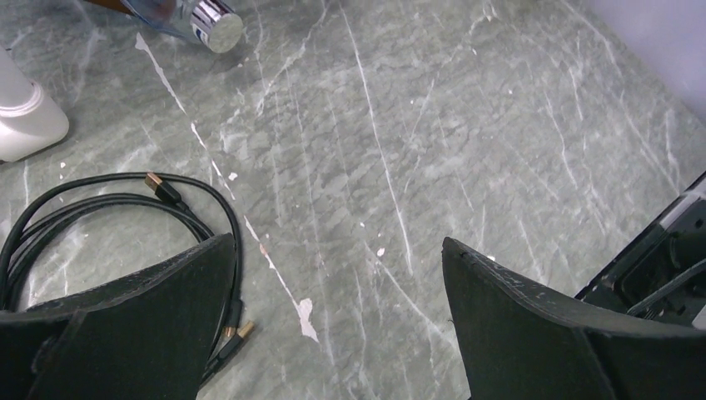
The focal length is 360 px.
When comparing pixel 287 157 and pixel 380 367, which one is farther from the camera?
pixel 287 157

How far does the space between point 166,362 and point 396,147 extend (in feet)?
0.967

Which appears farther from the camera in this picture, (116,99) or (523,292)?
(116,99)

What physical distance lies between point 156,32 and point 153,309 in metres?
0.350

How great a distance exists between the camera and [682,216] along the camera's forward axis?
0.407 meters

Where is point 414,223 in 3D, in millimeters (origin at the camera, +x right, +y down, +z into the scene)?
(57, 20, 330)

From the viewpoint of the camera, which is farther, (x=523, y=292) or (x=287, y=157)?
(x=287, y=157)

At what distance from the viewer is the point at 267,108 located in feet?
1.119

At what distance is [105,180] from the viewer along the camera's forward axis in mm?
274

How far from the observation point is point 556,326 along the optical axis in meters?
0.067

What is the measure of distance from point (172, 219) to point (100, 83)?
0.145m

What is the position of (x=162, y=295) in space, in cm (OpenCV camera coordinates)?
(-4.9, 2.4, 9.3)

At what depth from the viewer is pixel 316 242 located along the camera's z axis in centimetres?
30.2

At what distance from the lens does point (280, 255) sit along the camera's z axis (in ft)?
0.954

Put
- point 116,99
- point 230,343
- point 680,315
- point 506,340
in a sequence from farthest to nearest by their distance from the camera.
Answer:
point 680,315, point 116,99, point 230,343, point 506,340

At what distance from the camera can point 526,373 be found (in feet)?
0.256

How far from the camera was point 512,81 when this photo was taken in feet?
1.433

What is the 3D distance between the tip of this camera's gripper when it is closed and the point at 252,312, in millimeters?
153

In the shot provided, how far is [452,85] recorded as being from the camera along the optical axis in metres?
0.409

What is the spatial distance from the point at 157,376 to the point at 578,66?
573mm

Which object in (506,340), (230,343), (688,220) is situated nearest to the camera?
(506,340)

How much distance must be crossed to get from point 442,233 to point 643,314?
0.211 meters

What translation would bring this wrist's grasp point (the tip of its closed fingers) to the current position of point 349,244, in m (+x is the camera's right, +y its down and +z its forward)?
(0.004, 0.019, 0.158)

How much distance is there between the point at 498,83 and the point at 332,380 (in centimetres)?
37.2

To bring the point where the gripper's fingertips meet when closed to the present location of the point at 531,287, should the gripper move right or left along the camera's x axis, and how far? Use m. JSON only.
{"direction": "right", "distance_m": 0.053}

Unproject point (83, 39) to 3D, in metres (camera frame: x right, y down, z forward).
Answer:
(-0.245, -0.148, 0.325)

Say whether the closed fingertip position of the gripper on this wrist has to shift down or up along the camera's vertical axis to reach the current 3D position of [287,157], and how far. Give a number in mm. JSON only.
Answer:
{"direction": "up", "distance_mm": 58}
